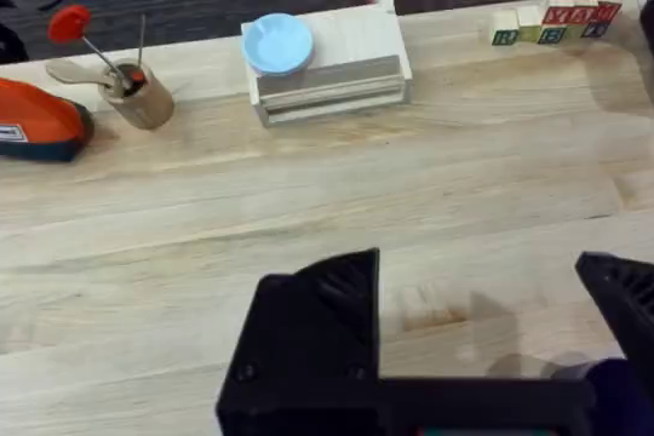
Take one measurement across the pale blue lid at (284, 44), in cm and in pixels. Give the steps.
True span ≈ 8.1 cm
Endpoints: (242, 44), (314, 44)
Span in the image = 314 - 242 = 72 px
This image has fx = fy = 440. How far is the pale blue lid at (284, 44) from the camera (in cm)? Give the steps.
Distance from the camera = focal length · true span / span in the image = 440 · 8.1 / 72 = 49.5 cm
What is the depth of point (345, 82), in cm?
51.7
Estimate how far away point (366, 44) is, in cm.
51.8
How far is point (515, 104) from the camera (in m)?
0.556
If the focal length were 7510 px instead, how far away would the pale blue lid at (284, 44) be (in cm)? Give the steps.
Distance from the camera = focal length · true span / span in the image = 7510 · 8.1 / 72 = 844.9 cm
